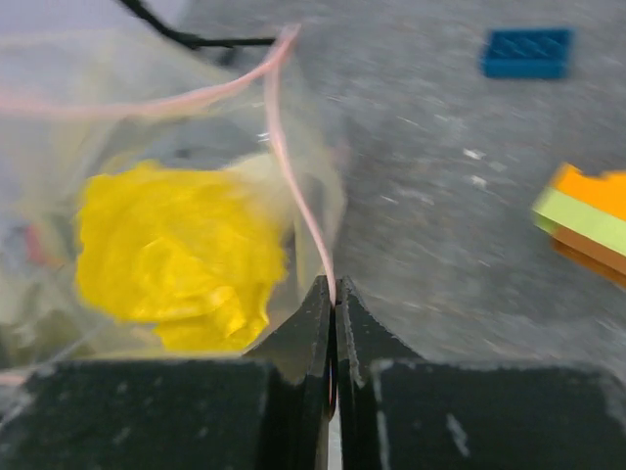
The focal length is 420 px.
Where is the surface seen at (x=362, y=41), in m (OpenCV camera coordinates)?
(0.051, -0.198, 0.430)

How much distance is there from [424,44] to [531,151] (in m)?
0.153

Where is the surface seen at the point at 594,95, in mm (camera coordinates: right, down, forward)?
(209, -104, 300)

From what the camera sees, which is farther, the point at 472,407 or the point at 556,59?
the point at 556,59

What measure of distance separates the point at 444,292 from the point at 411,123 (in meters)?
0.154

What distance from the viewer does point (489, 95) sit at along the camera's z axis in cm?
34.2

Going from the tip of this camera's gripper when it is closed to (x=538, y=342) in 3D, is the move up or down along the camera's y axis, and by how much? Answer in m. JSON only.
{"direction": "down", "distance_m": 0.054}

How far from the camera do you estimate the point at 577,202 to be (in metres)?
0.256

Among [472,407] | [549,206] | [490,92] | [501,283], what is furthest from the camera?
[490,92]

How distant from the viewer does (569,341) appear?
263mm

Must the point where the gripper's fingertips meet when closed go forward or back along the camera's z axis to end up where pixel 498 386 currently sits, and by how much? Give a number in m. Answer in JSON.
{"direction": "back", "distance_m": 0.117}

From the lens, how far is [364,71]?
16.41 inches

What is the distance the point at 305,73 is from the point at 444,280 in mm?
273

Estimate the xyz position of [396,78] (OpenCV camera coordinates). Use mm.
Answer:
(80, -147, 394)

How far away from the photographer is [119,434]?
0.032 m

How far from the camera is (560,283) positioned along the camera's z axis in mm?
275

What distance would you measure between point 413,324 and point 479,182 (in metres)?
0.122

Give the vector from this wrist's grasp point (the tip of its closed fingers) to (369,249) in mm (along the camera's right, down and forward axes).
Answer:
(41, -5, 206)

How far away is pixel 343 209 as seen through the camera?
380mm

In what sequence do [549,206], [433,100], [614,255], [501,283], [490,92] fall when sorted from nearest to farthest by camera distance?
[614,255]
[549,206]
[501,283]
[490,92]
[433,100]

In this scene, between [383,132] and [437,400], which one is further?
[383,132]

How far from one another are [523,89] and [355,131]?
148 mm

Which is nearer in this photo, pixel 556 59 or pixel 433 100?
pixel 556 59

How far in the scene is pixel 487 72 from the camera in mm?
340

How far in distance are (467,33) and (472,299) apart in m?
0.239

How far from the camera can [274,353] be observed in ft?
0.269

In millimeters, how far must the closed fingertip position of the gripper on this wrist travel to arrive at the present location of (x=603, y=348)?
210
